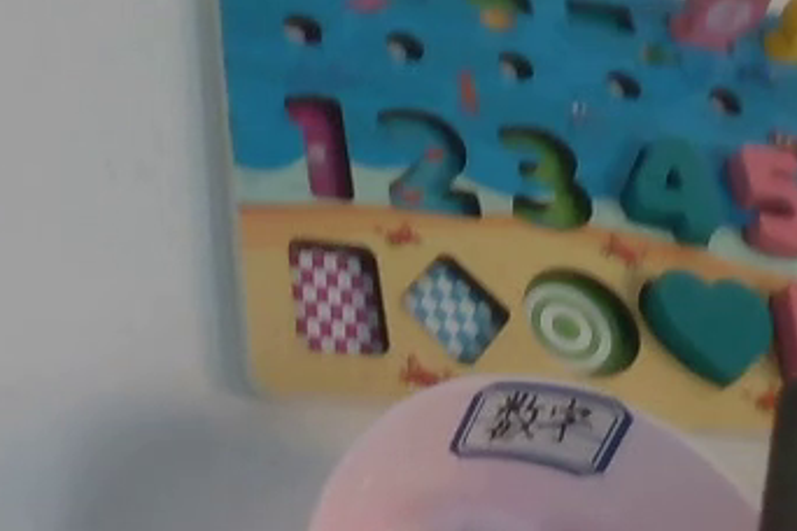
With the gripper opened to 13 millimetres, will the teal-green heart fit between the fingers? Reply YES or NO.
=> NO
